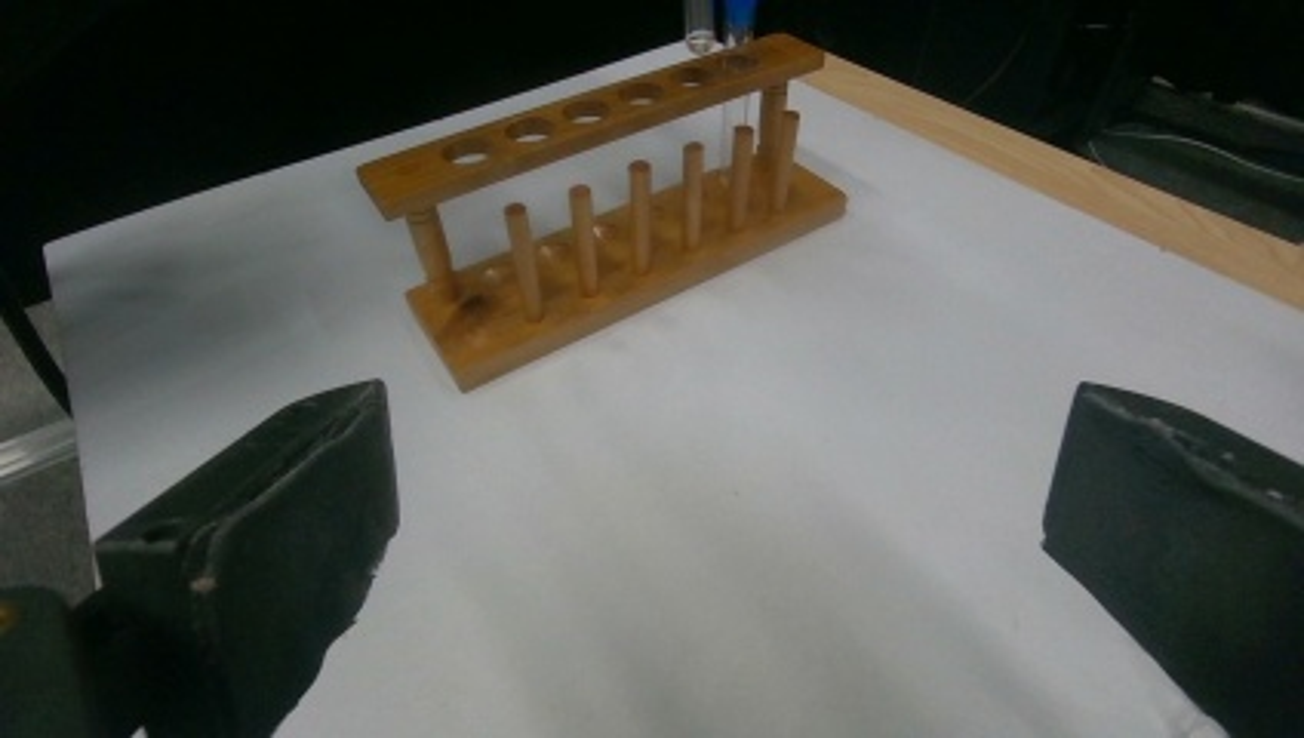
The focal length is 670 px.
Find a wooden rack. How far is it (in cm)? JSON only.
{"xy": [505, 309], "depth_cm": 32.2}
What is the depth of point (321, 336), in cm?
33.4
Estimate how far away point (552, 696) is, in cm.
21.3
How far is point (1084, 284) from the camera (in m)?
0.344
